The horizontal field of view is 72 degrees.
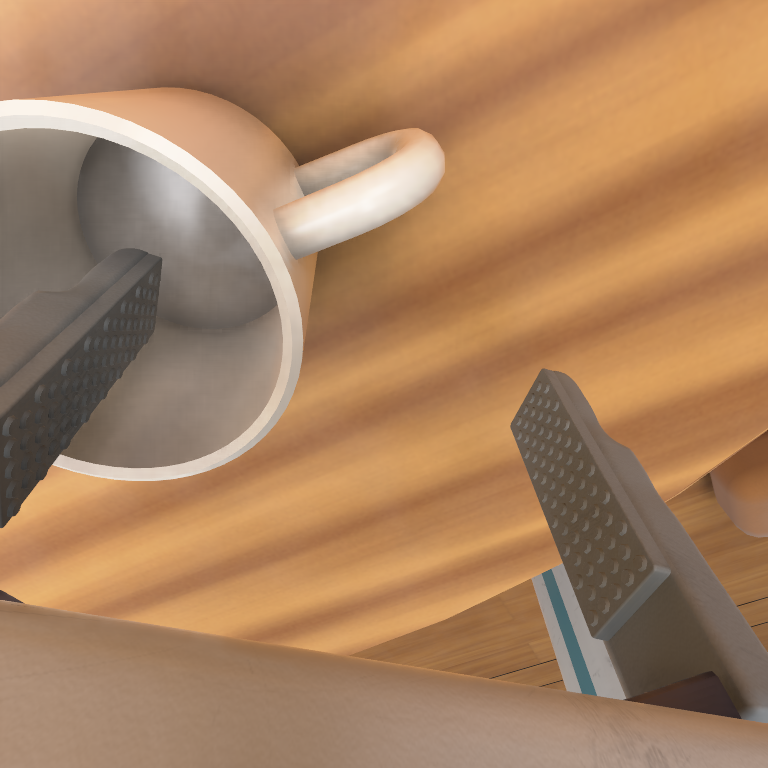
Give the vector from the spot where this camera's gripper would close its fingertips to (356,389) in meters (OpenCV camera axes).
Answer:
(-0.002, 0.011, 0.057)

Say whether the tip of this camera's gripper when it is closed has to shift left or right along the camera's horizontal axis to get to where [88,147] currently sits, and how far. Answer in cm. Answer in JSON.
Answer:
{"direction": "left", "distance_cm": 7.5}

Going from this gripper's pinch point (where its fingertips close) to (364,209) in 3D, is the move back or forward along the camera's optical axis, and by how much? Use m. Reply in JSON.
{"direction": "back", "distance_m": 0.045}

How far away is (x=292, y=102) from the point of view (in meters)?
0.150

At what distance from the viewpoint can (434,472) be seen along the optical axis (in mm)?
226

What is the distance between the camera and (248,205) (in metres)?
0.093

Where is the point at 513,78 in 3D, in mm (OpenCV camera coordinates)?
(36, -86, 148)

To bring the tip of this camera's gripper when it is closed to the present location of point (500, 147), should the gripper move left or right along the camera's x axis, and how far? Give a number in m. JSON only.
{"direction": "right", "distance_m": 0.043}

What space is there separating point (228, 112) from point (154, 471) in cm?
9.0

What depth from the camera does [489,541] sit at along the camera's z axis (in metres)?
0.251

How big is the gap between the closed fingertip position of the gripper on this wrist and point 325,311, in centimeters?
4.4

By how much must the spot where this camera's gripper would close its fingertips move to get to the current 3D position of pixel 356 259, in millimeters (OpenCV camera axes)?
(-1, -32, 29)

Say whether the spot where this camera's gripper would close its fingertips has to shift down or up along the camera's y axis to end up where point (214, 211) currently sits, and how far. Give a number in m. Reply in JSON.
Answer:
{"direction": "up", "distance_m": 0.043}

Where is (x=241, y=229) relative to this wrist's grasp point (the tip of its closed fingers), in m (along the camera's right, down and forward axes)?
(-0.017, -0.018, -0.052)

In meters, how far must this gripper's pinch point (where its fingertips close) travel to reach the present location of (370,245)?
0.045

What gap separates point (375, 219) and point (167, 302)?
0.101 meters

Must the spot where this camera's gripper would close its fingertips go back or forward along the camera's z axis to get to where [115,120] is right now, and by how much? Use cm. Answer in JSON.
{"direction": "back", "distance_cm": 6.2}

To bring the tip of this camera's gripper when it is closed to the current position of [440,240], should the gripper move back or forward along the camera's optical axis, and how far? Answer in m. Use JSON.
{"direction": "forward", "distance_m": 0.027}

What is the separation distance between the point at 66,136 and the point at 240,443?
0.282 feet

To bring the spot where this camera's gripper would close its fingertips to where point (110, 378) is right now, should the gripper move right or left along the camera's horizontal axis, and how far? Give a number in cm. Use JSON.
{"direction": "left", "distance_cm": 5.1}
